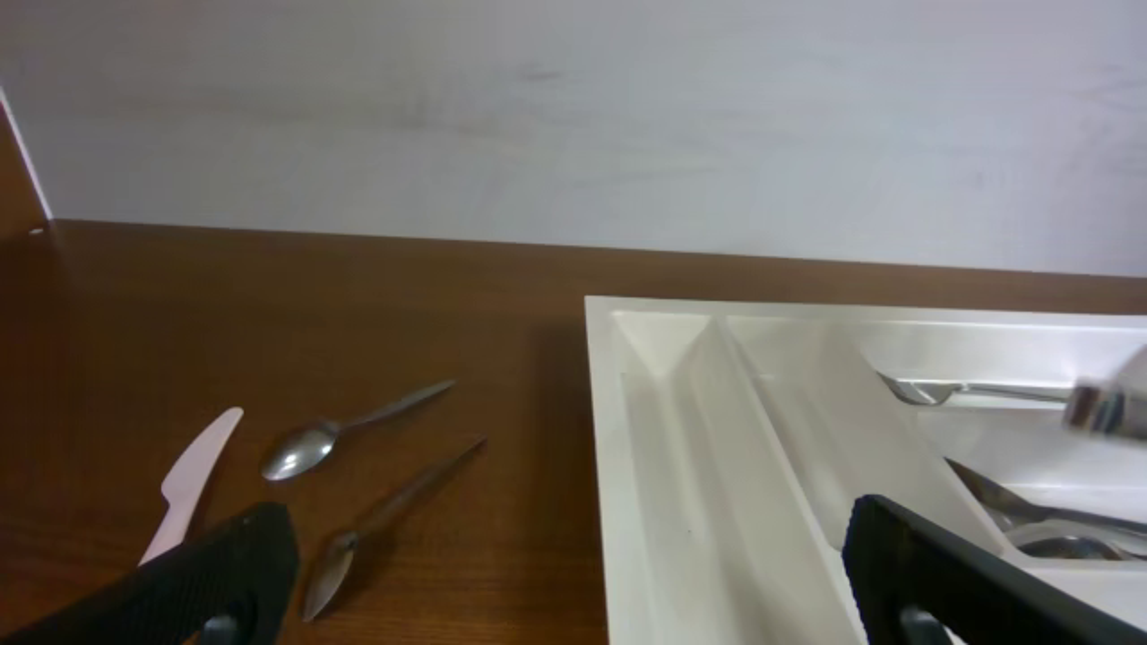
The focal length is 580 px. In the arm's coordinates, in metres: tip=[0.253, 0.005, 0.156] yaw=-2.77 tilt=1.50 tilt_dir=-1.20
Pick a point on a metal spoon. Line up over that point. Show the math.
Metal spoon: at (305, 447)
Spot straight below the gripper: below the picture
Offset right in the picture: about -0.143 m
Offset up in the picture: about 0.181 m
Picture right, in the arm's axes = (cos(yaw), sin(yaw)) = (cos(-2.77), sin(-2.77)) = (-0.932, -0.363)
Picture up, in the arm's axes = (-sin(yaw), cos(yaw)) = (0.363, -0.932)
Move = offset right * picture right + offset up * picture up = -0.143 * (-0.932, -0.363) + 0.181 * (0.363, -0.932) = (0.199, -0.117) m
New position = tip + move = (0.253, 0.005) + (0.199, -0.117) = (0.452, -0.112) m
Distance to move = sqrt(0.199^2 + (-0.117)^2) = 0.231 m
Lined up to begin with (within 0.02 m)? 0.231 >= 0.02, so no
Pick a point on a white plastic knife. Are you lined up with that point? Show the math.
White plastic knife: at (185, 481)
Spot straight below the gripper: below the picture
Offset right in the picture: about -0.204 m
Offset up in the picture: about 0.163 m
Picture right, in the arm's axes = (cos(yaw), sin(yaw)) = (cos(-2.77), sin(-2.77)) = (-0.932, -0.363)
Picture up, in the arm's axes = (-sin(yaw), cos(yaw)) = (0.363, -0.932)
Move = offset right * picture right + offset up * picture up = -0.204 * (-0.932, -0.363) + 0.163 * (0.363, -0.932) = (0.249, -0.078) m
New position = tip + move = (0.253, 0.005) + (0.249, -0.078) = (0.502, -0.073) m
Distance to move = sqrt(0.249^2 + (-0.078)^2) = 0.261 m
Lined up (within 0.02 m)? 0.261 >= 0.02, so no
